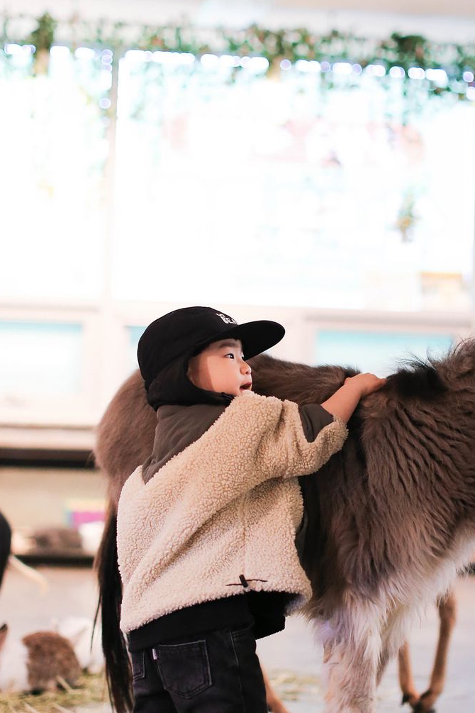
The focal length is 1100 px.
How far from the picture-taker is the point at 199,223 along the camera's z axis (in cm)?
795

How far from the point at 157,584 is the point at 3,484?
18.1 ft

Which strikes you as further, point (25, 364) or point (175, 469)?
point (25, 364)

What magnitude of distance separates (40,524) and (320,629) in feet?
17.4

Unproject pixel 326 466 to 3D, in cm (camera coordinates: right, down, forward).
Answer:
(21, 26, 259)

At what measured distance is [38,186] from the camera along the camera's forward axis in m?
7.80

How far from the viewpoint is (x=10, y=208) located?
7864 millimetres

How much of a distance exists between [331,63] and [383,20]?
1.52ft

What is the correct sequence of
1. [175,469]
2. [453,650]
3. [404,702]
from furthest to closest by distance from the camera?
[453,650] > [404,702] > [175,469]

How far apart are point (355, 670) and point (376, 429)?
1.81 feet

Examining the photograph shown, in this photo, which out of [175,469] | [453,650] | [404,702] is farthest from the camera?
[453,650]

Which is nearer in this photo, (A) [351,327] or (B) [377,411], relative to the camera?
(B) [377,411]

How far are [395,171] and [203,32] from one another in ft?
5.49

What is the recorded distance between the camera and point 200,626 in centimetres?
238

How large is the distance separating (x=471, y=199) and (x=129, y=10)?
280 cm

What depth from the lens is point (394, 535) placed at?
8.18ft

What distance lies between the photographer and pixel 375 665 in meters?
2.49

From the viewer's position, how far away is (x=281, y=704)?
3.78 m

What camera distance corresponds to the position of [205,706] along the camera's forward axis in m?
2.36

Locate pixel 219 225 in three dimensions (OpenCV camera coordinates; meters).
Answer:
(-0.13, -0.94, 7.95)

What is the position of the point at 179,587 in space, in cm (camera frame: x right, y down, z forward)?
(-13, 50, 239)

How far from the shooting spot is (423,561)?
2.49 metres

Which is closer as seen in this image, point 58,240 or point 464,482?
point 464,482
